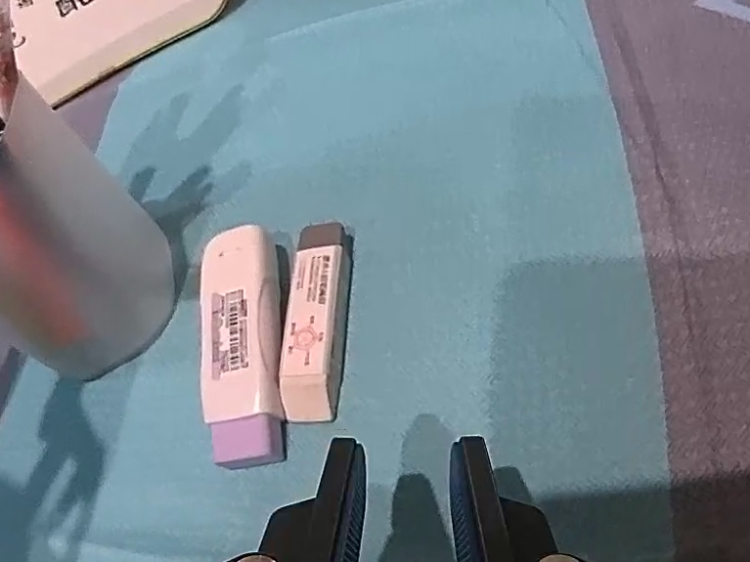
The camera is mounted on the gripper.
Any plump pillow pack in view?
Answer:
nope
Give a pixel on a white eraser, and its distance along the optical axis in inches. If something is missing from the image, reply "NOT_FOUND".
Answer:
(x=314, y=331), 7.0 in
